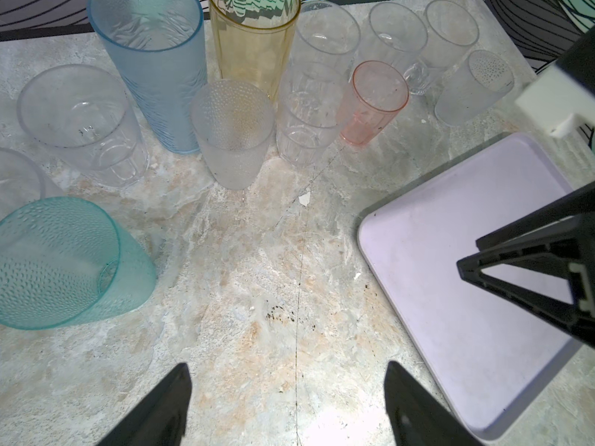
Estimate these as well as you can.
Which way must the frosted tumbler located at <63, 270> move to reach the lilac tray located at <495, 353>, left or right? right
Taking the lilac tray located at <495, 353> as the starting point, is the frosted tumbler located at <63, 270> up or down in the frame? up
